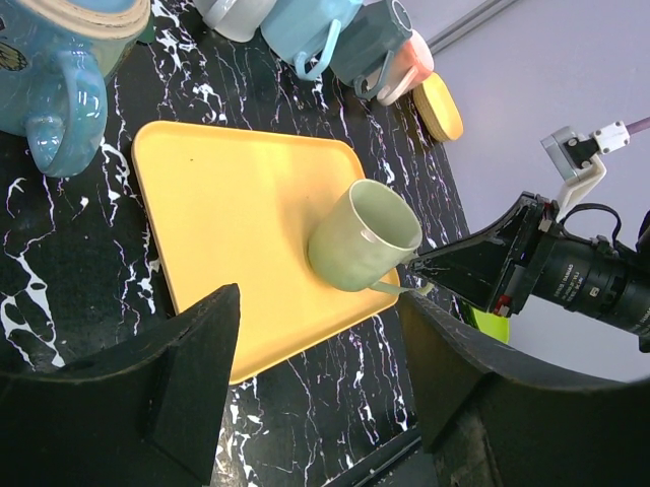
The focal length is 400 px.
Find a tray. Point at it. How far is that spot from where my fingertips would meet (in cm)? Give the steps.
Where the fingertips would meet: pixel (321, 298), depth ≈ 14.9 cm
Tray: pixel (236, 198), depth ≈ 37.2 cm
Ahead = object depth - fingertip depth = 37.2 - 14.9 = 22.3 cm
Right of the fingertips ≈ -8.3 cm
Down from the fingertips ≈ -6.5 cm
Distance = √(ahead² + right² + down²) = √(22.3² + (-8.3)² + (-6.5)²) = 24.7 cm
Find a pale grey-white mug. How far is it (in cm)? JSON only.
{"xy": [369, 235], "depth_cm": 35.6}
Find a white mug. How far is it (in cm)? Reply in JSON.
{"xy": [236, 19], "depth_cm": 41.3}
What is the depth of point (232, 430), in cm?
30.5
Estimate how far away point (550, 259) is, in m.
0.307
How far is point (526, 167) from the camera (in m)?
0.790
